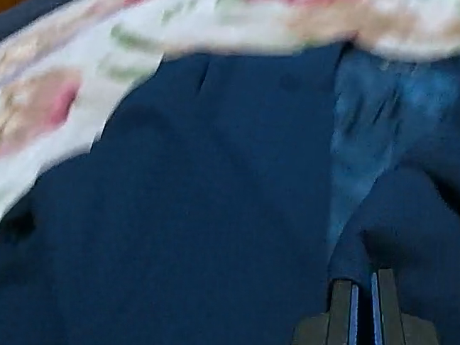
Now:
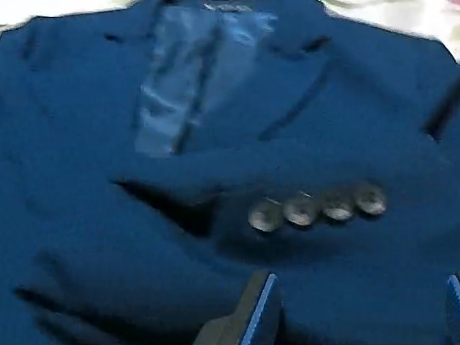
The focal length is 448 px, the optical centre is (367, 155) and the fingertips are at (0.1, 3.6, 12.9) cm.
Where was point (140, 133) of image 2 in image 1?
[334, 193]
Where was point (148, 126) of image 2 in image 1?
[341, 186]
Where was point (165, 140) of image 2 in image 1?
[356, 204]
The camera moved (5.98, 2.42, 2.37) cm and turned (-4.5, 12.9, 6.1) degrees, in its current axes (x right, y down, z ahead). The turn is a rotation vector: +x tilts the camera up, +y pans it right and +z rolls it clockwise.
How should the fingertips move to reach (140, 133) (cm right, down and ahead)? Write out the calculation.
Same point in image 1: (334, 193)
Lens distortion: too large to triangulate
Estimated depth ≈ 28.7 cm
Right of the camera ≈ -16.0 cm
Down from the camera ≈ -1.6 cm
Offset = (right, down, depth) - fingertips = (-16.0, -1.6, 28.7) - (0.1, 3.6, 12.9) = (-16.1, -5.2, 15.8) cm
Is that point where the fingertips would close? no
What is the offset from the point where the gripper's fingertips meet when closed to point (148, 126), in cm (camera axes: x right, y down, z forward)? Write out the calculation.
Same point in image 1: (341, 186)
Lens distortion: too large to triangulate
Estimated depth ≈ 29.5 cm
Right of the camera ≈ -15.8 cm
Down from the camera ≈ -2.1 cm
Offset = (right, down, depth) - fingertips = (-15.8, -2.1, 29.5) - (0.1, 3.6, 12.9) = (-15.9, -5.7, 16.6) cm
Is that point where the fingertips would close? no
